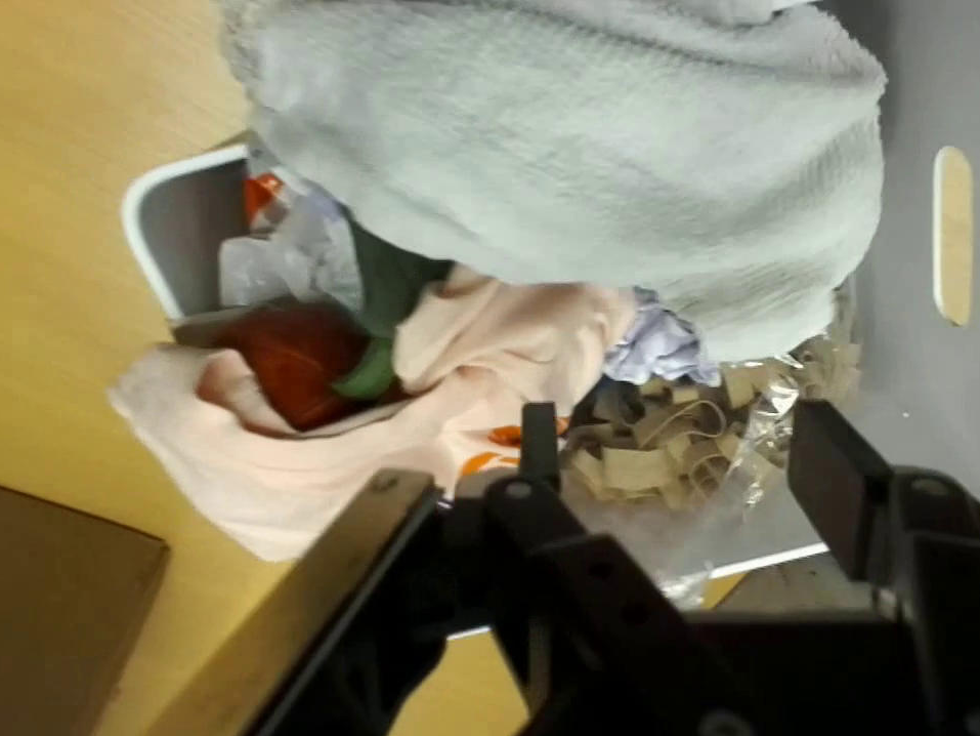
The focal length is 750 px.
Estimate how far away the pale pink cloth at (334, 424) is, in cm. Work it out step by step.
True size ~ 18.9 cm
Endpoints: (164, 469), (612, 351)
Apparent size = sqrt((612 - 164)**2 + (469 - 351)**2) = 463 px
Depth = focal length * true size / apparent size = 750 * 18.9 / 463 = 30.6 cm
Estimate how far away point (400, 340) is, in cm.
27.4
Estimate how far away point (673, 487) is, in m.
0.424
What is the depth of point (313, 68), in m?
0.249
